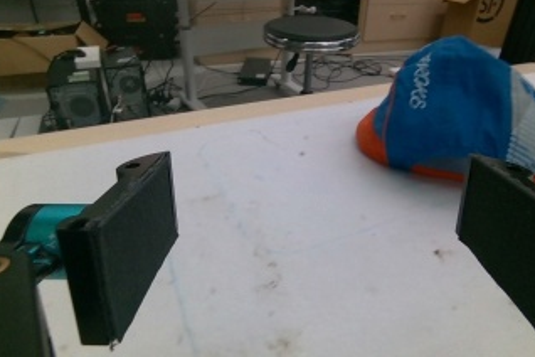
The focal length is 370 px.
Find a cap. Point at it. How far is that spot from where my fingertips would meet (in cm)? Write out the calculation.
Where the fingertips would meet: at (312, 178), depth ≈ 11.4 cm
Cap: at (463, 111), depth ≈ 28.7 cm
Forward = object depth - fingertip depth = 28.7 - 11.4 = 17.3 cm
Right of the fingertips ≈ 13.4 cm
Down from the fingertips ≈ -4.1 cm
Straight-line distance = √(forward² + right² + down²) = √(17.3² + 13.4² + (-4.1)²) = 22.3 cm
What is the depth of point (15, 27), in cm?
225.0
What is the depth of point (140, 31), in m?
2.548
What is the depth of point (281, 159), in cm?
35.1
